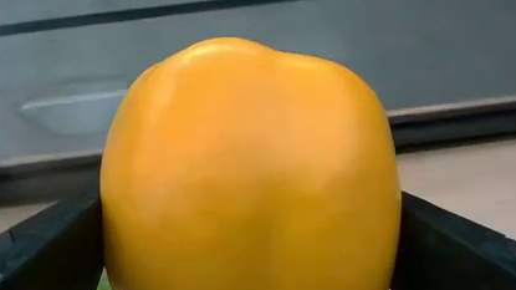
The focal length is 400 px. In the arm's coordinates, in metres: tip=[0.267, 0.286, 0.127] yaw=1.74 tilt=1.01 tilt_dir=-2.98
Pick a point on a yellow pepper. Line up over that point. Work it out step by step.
Yellow pepper: pixel (249, 196)
Spot straight below the gripper: (237, 209)
Gap right in the image ≈ 0.000 m
Gap up in the image ≈ -0.013 m, ignoring height (the point only appears above the landing spot because of the viewpoint)
Image right, in the arm's axes = (cos(yaw), sin(yaw)) = (cos(1.74), sin(1.74)) = (-0.168, 0.986)
Image up, in the arm's axes = (-sin(yaw), cos(yaw)) = (-0.986, -0.168)
Move = gap right * image right + gap up * image up = 0.000 * (-0.168, 0.986) + (-0.013) * (-0.986, -0.168) = (0.013, 0.002) m
New position = tip + move = (0.267, 0.286) + (0.013, 0.002) = (0.280, 0.288) m
Length of the move = sqrt(0.013^2 + 0.002^2) = 0.013 m
Lined up before the move (within 0.02 m)? 0.013 < 0.02, so yes
